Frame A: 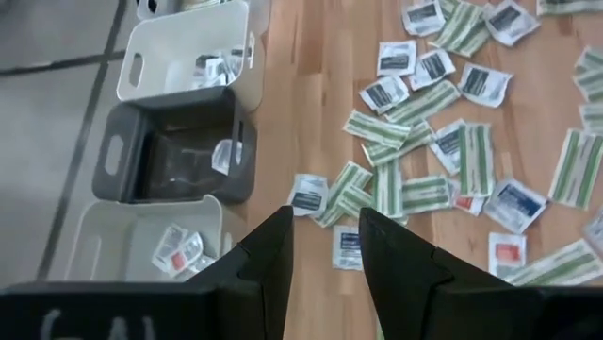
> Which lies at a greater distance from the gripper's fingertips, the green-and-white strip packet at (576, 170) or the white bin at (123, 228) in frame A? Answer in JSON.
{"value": "white bin"}
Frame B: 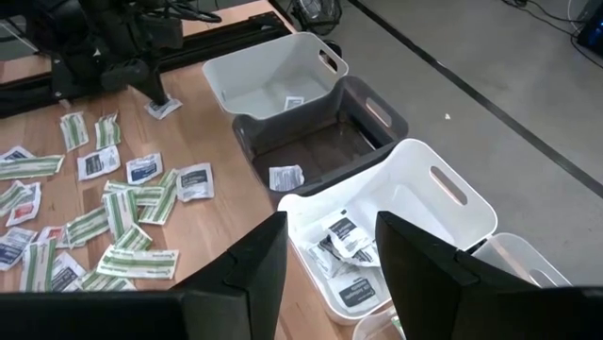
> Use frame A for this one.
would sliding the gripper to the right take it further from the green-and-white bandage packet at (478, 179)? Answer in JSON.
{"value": false}
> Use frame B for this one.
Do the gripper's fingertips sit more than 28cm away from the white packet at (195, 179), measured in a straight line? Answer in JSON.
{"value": true}
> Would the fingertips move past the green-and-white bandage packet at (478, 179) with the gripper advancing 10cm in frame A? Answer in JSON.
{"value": false}
